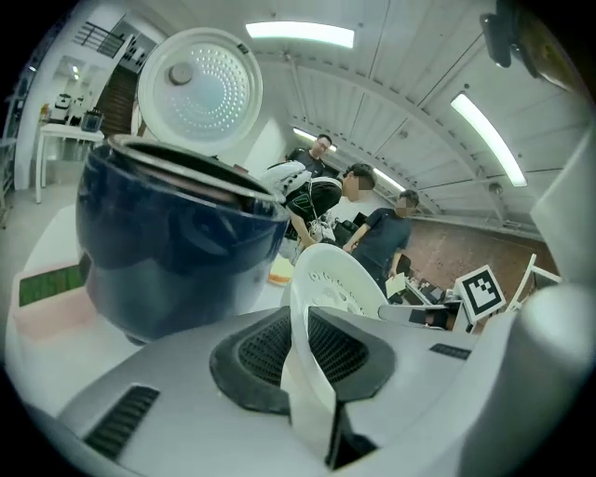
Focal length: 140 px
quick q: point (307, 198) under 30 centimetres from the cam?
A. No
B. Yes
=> A.
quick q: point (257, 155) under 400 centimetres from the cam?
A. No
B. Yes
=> B.
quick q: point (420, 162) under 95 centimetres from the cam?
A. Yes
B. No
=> B.
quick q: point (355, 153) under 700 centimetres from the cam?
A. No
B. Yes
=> B.
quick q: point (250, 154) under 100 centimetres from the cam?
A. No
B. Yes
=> A.
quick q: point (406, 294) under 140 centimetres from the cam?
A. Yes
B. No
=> B.
